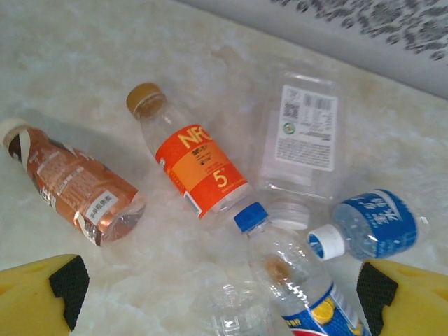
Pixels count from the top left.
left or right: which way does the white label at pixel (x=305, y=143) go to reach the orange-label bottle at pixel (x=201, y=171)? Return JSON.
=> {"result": "left"}
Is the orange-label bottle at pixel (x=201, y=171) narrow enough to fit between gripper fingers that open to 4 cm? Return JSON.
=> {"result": false}
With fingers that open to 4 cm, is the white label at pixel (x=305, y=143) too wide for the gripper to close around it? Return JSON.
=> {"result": true}
